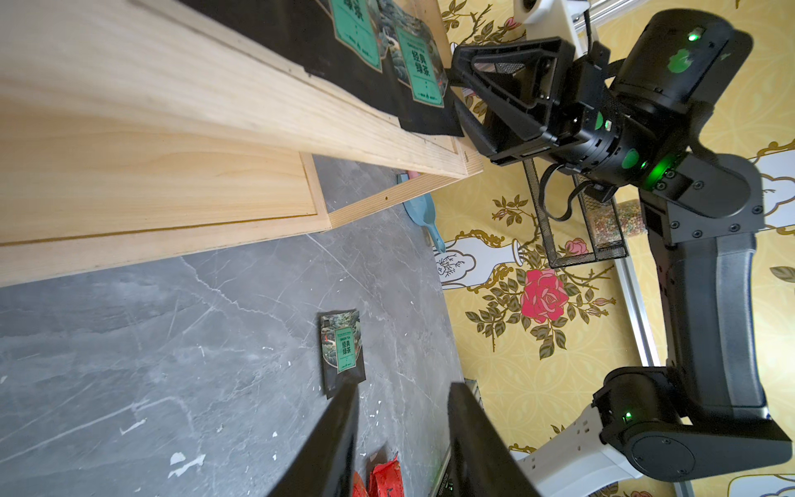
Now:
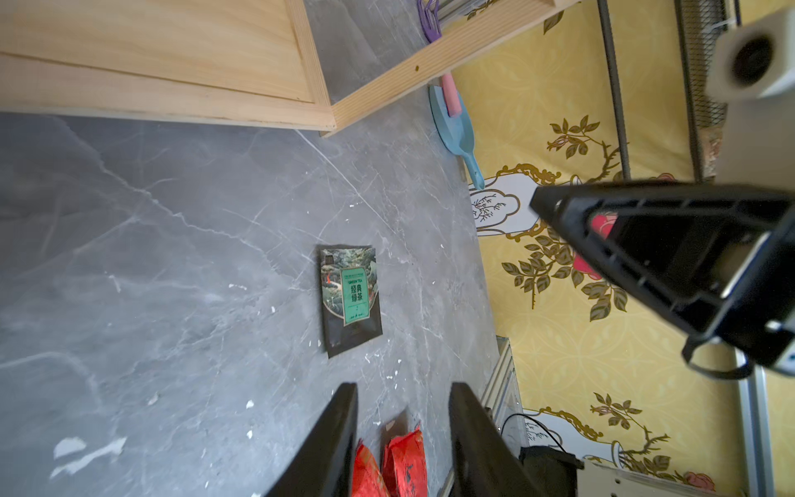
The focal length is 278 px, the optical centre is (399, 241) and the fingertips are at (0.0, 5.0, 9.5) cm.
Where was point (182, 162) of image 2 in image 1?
[237, 267]
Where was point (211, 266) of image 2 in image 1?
[252, 335]
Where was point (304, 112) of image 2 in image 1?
[311, 222]
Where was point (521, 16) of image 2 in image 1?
[443, 180]
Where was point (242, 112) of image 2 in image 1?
[274, 232]
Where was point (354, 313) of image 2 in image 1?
[344, 363]
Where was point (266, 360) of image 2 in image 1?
[285, 402]
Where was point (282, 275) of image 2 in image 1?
[295, 337]
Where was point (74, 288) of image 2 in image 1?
[182, 355]
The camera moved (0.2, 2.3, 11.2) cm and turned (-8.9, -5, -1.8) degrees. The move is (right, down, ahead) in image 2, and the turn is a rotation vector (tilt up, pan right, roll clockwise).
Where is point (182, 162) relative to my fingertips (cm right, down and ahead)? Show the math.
In image 1: (237, 267)
Lens distortion: small
Corrected for the turn = (237, 267) rotated by (8.9, 5, 1.8) degrees = (268, 219)
Parallax in x = 268 - 182 = 86 px
Pixels from centre = 268 - 399 = -131 px
Depth = (focal length * move right - pixels from centre * move ahead) / parallax = (278 * 0.2 - (-131) * 11.2) / 86 = (55.6 - (-1467.2)) / 86 = 1522.8 / 86 = 17.7 cm
Right of the camera: about -13.8 cm
Down from the camera: about -4.7 cm
Offset = (right, down, depth) - fingertips = (-13.8, -4.7, 17.7) - (0.0, 5.0, 9.5) = (-13.8, -9.7, 8.2) cm
Between the fingers? no
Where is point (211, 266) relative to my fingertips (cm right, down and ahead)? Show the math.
In image 1: (252, 335)
Lens distortion: small
Corrected for the turn = (252, 335) rotated by (8.9, 5, 1.8) degrees = (284, 282)
Parallax in x = 284 - 211 = 73 px
Pixels from centre = 284 - 399 = -115 px
Depth = (focal length * move right - pixels from centre * move ahead) / parallax = (278 * 0.2 - (-115) * 11.2) / 73 = (55.6 - (-1288)) / 73 = 1343.6 / 73 = 18.4 cm
Right of the camera = (x - centre x) * depth / focal length = (211 - 399) * 18.4 / 278 = -12.4 cm
Down from the camera = (y - centre y) * depth / focal length = (266 - 241) * 18.4 / 278 = 1.7 cm
Offset = (right, down, depth) - fingertips = (-12.4, 1.7, 18.4) - (0.0, 5.0, 9.5) = (-12.4, -3.3, 8.9) cm
Between the fingers? no
